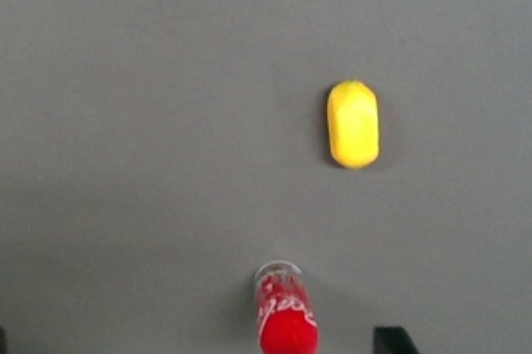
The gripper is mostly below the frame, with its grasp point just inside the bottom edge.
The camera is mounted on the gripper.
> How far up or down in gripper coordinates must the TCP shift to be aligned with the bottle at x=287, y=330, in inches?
6.3 in down.
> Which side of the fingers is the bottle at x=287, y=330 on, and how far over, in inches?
2.4 in right.
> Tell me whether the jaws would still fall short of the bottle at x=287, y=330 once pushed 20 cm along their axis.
Yes.
